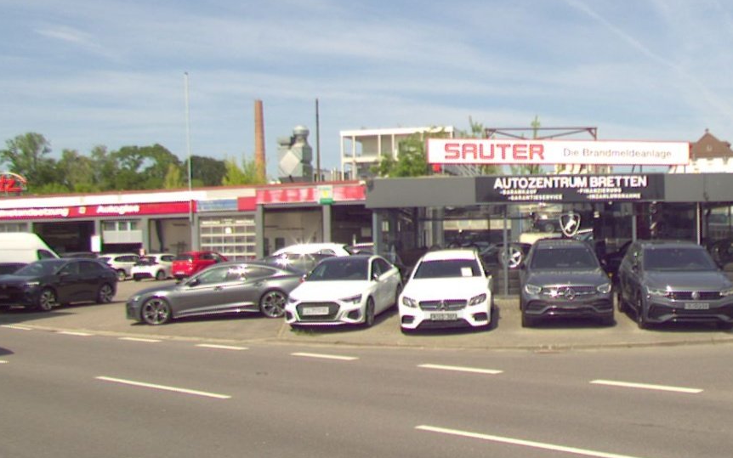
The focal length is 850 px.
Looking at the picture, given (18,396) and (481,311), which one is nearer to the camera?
(18,396)

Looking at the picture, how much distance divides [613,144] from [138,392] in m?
17.2

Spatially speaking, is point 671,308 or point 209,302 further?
point 209,302

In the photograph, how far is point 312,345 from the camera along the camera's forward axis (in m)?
16.9

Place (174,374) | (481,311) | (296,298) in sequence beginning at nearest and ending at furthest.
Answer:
(174,374), (481,311), (296,298)

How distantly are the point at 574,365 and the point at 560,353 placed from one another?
1.96 m

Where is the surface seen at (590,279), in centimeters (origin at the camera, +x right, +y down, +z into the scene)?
(451, 98, 1661)

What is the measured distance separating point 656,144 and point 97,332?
16132mm

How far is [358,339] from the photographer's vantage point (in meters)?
17.2

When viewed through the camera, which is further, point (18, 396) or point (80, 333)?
point (80, 333)

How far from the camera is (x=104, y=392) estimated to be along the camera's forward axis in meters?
11.0

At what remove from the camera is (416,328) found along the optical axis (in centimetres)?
1645

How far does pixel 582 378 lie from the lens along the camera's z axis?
11.2 m

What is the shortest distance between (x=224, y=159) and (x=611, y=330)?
64.0 meters

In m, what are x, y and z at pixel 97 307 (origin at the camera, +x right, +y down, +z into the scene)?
(-9.08, 2.63, 30.71)

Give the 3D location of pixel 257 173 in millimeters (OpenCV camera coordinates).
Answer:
(-9439, -4743, 77815)

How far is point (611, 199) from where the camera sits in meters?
21.6

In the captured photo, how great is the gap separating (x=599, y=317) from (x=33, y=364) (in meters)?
10.0

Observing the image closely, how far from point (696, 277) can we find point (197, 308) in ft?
38.6

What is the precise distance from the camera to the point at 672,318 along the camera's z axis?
15.4 metres

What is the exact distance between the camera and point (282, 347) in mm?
16944

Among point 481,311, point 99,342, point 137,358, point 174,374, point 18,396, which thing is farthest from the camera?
point 99,342

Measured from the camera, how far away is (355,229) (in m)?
60.5
